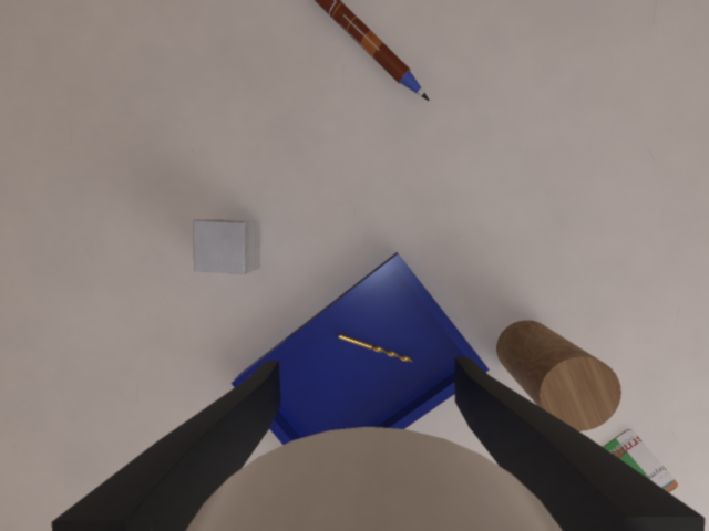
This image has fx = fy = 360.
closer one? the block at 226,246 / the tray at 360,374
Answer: The block is the nearer one.
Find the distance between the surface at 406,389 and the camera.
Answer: Looks like 24.5 cm.
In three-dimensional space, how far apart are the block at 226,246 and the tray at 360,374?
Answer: Approximately 12.2 cm.
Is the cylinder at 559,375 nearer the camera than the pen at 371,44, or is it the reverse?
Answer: Pretty sure it's the cylinder.
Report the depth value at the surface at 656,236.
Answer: Approximately 22.6 cm.
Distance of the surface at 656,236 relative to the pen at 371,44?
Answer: roughly 21.2 cm
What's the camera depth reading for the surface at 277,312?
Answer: It's roughly 24.7 cm from the lens.
